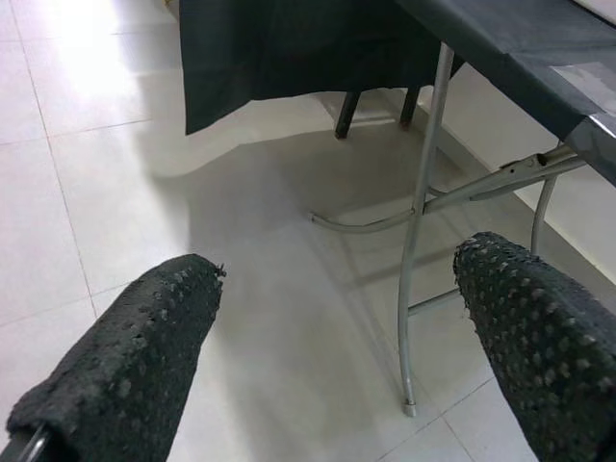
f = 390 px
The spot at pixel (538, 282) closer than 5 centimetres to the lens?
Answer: No.
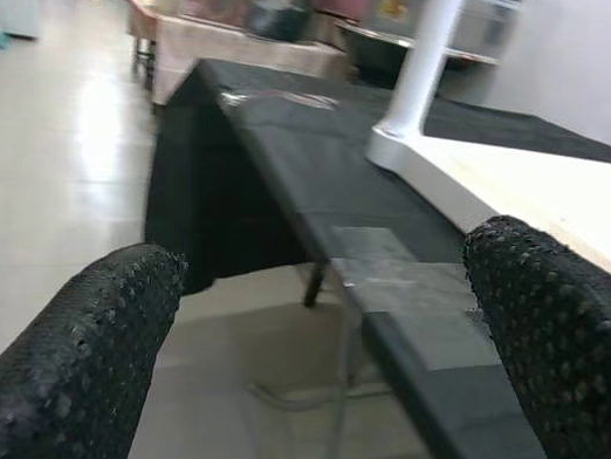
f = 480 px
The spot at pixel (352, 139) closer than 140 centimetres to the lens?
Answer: Yes.
